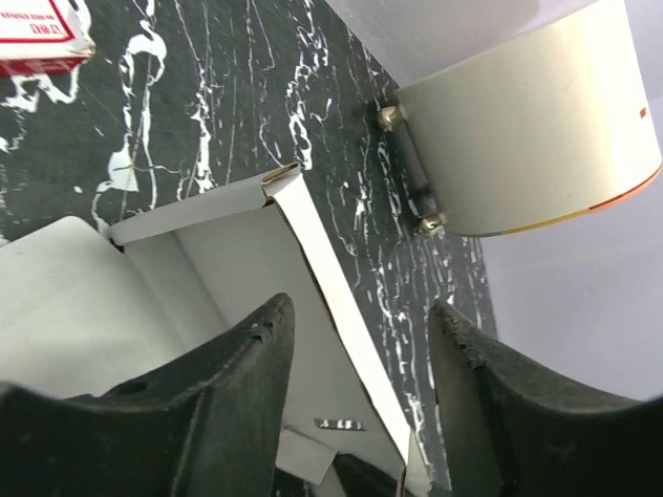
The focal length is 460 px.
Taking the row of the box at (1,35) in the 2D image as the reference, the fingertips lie below it.
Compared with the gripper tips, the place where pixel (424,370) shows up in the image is lower.
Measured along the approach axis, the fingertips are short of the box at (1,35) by 6.5 centimeters.
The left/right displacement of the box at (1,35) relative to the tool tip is 11.6 centimeters left.
